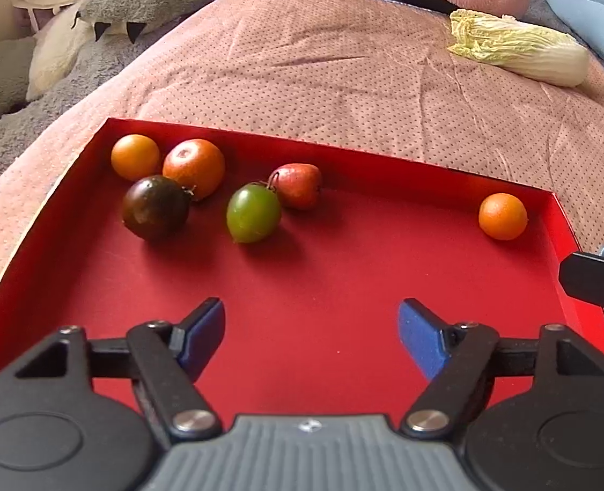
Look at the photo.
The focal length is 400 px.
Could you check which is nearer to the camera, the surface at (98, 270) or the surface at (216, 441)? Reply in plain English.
Closer: the surface at (216, 441)
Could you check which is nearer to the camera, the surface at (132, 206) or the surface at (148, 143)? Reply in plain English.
Closer: the surface at (132, 206)
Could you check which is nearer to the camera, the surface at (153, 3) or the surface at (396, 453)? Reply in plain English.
Closer: the surface at (396, 453)
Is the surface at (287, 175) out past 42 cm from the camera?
no
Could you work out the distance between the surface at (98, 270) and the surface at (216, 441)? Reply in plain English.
Roughly 18.0 cm.
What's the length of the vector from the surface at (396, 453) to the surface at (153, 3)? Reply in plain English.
Around 85.1 cm, point to point.
